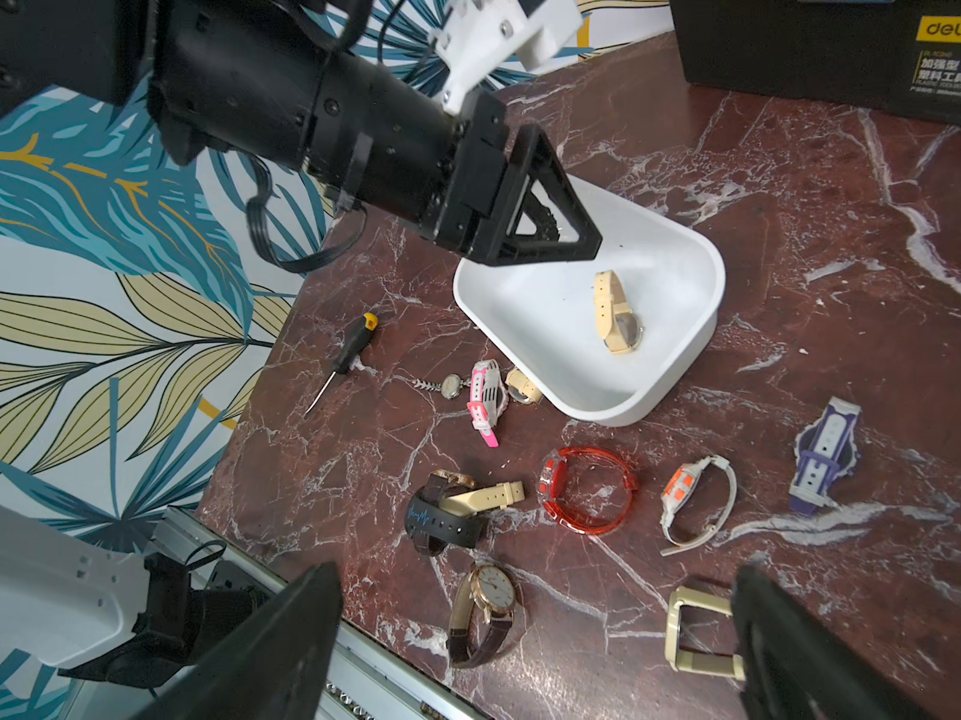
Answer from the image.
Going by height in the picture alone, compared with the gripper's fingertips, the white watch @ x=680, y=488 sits higher.
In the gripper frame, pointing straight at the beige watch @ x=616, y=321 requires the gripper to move down.
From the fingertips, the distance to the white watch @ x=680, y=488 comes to 0.213 metres.
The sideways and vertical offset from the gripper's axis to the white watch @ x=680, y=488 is 0.103 metres right and 0.113 metres down.
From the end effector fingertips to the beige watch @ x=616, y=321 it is 0.268 metres.
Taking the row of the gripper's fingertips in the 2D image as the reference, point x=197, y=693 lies below it.
